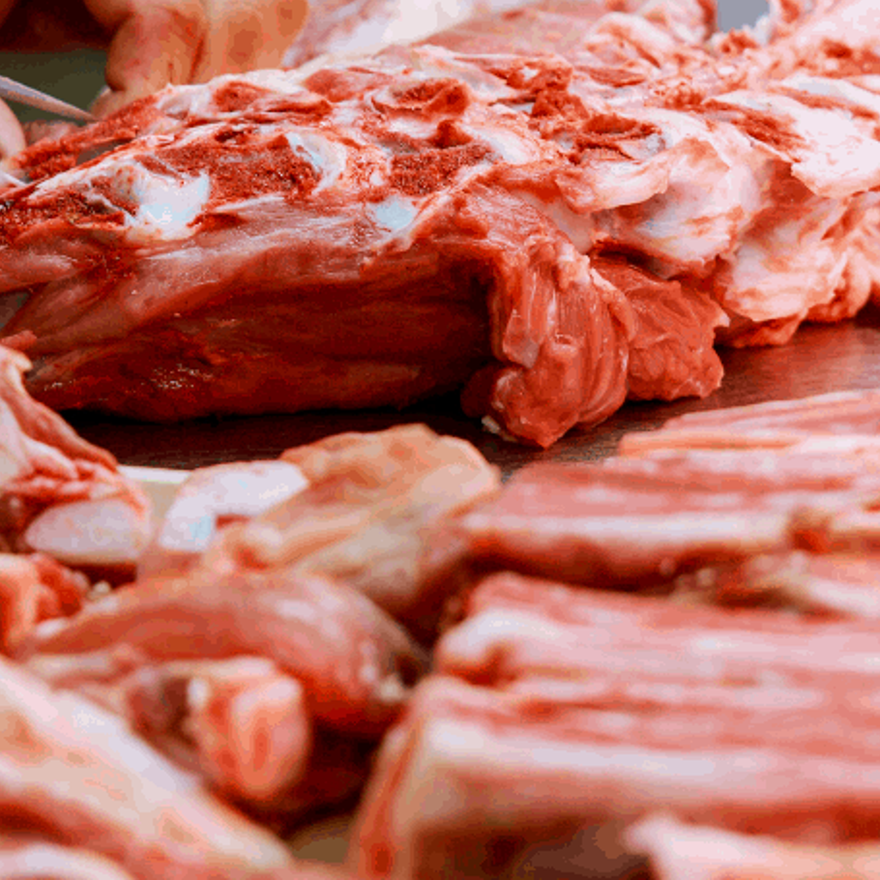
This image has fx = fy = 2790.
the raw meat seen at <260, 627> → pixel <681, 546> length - 91 millimeters
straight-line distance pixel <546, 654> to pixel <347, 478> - 91 millimeters
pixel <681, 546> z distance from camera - 581 millimeters
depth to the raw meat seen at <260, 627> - 569 millimeters
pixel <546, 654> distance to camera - 543 millimeters
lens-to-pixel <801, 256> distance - 799 millimeters
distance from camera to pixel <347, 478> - 626 millimeters
